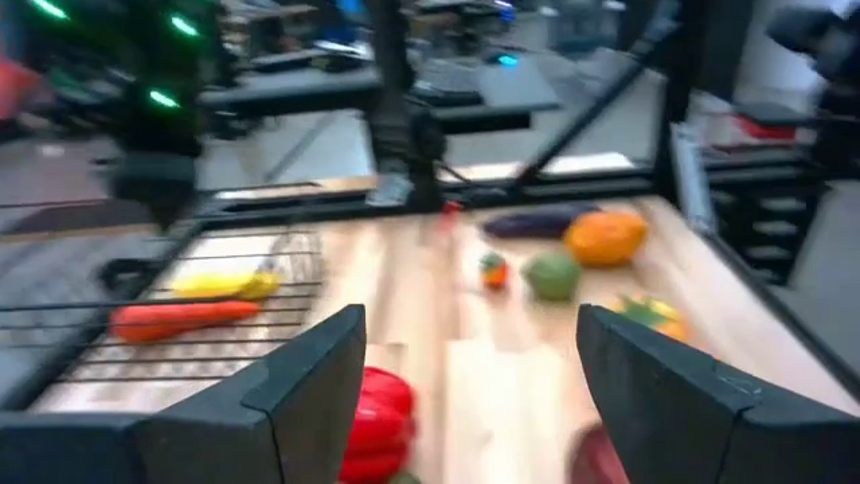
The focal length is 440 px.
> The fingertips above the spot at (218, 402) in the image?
Yes.
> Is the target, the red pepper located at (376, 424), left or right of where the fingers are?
It's left for the red pepper located at (376, 424).
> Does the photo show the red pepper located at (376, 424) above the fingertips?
No.
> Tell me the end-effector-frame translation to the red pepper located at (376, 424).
Move 4.9 cm to the left, 15.7 cm down and 13.8 cm forward.
